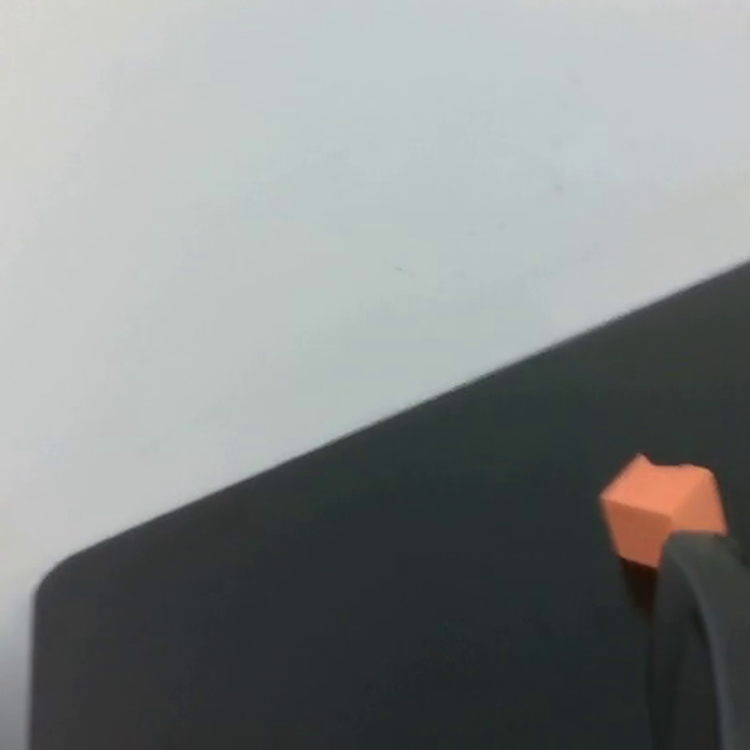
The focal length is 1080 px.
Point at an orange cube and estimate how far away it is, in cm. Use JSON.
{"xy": [665, 507], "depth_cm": 52.0}
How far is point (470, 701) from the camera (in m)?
0.51
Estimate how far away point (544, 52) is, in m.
0.71
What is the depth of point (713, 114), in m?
0.76
